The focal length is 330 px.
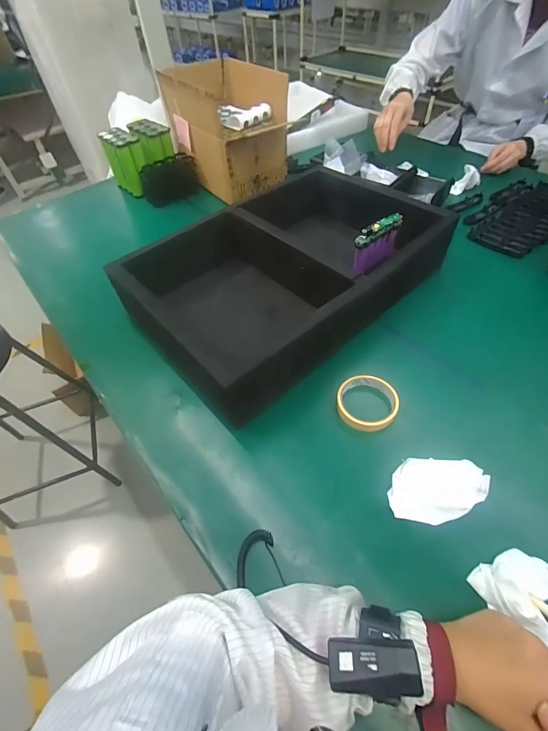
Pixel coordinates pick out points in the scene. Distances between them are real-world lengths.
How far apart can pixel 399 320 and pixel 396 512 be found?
34.6 centimetres

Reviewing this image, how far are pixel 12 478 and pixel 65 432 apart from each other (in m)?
0.237

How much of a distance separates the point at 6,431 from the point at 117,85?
2112mm

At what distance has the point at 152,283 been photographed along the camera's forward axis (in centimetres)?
62.8

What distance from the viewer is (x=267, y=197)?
704 mm

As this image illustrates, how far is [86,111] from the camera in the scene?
6.779 feet

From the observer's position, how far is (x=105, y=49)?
1.906 metres

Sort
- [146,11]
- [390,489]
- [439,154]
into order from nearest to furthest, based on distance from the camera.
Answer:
[390,489] → [146,11] → [439,154]

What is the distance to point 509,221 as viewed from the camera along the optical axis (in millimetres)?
763

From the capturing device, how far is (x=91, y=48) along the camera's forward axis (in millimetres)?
1865

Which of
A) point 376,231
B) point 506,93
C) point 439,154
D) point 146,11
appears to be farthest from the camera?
point 439,154

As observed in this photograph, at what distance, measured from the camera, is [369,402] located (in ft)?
1.655

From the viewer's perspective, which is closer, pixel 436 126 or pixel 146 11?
pixel 146 11

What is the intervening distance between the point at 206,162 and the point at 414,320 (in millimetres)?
682

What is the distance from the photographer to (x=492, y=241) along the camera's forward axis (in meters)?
0.732

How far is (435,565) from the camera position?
0.380 metres

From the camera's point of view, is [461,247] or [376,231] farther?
[461,247]

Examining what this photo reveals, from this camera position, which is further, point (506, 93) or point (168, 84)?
point (506, 93)

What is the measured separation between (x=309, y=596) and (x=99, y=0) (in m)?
2.745

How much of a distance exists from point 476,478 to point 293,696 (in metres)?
0.315

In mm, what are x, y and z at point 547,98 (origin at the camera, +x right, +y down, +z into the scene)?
(742, -724, 905)

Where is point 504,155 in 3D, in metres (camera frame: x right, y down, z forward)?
(0.608, -0.554, 0.879)

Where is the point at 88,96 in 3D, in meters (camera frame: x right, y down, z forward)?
(-1.120, -1.620, 2.015)
